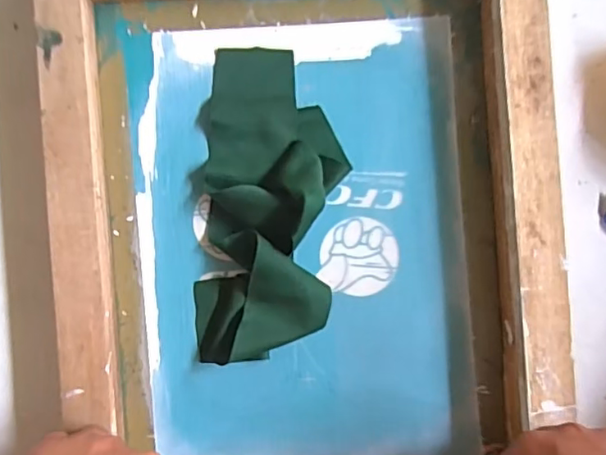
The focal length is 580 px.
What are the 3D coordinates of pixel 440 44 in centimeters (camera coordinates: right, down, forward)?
(10.8, -14.4, 48.8)

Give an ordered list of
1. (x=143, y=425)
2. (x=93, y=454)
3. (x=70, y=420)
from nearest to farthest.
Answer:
1. (x=93, y=454)
2. (x=70, y=420)
3. (x=143, y=425)

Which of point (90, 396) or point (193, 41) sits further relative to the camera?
point (193, 41)

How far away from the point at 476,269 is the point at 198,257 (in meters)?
0.224

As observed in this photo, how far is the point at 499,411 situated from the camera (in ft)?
1.530

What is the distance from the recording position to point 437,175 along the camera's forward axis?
1.566ft

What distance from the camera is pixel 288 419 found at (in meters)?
0.453

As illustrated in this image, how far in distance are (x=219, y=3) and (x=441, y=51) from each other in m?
0.181

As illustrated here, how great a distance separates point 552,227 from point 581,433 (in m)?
0.150

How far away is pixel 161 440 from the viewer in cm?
43.9

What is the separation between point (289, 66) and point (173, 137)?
109 millimetres

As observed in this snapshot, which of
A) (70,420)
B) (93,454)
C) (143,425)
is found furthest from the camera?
(143,425)

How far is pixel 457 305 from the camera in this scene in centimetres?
47.3

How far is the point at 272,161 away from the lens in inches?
17.80

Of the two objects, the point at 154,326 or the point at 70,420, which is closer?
the point at 70,420

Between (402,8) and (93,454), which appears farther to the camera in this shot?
(402,8)

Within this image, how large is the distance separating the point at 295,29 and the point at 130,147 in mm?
162

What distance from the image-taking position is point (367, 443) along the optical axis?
17.82 inches

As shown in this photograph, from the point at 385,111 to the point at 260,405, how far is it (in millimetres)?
256

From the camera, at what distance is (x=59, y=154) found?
0.421 metres

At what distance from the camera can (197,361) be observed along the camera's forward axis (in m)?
0.449

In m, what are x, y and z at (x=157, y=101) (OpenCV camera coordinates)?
(-0.117, -0.099, 0.466)

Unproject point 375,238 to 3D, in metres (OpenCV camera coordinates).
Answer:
(0.057, 0.010, 0.471)
